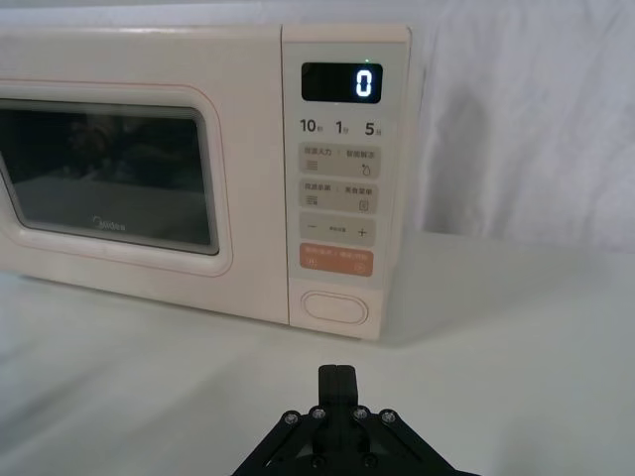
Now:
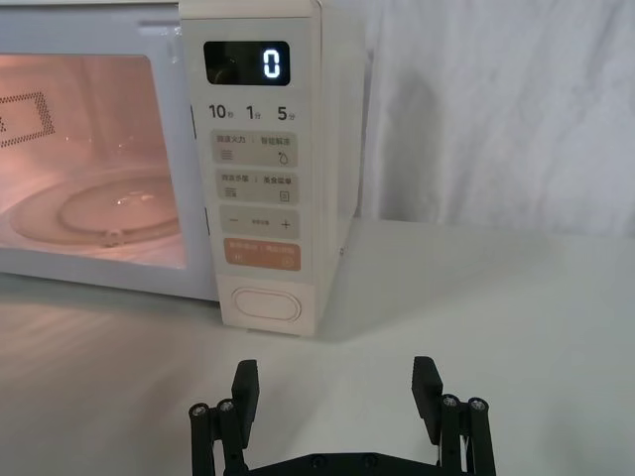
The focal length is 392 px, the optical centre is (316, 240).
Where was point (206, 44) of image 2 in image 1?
[305, 64]
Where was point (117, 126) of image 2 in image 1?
hidden
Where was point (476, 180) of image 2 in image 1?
[522, 196]
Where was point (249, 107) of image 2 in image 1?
[338, 122]
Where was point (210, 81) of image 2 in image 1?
[304, 98]
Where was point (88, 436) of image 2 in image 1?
[174, 422]
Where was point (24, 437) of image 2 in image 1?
[116, 419]
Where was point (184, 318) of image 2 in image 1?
[248, 318]
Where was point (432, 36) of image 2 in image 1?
[485, 55]
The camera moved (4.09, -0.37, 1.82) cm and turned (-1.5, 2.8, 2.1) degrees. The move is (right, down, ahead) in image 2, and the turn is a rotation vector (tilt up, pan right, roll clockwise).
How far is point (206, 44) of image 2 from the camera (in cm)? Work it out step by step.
In image 1: (305, 64)
Lens distortion: small
Corrected for the turn = (305, 64) rotated by (1.5, -2.8, -2.1) degrees = (279, 52)
Disparity in x = 279 - 206 = 73 px
Pixels from centre = 279 - 316 = -37 px
Depth = (focal length * move right - pixels from centre * move ahead) / disparity = (392 * 4.09 - (-37) * 1.82) / 73 = (1603.28 - (-67.34)) / 73 = 1670.62 / 73 = 22.9 cm
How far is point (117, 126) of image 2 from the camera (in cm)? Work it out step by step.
In image 1: hidden, so can't triangulate
Depth: about 60.1 cm
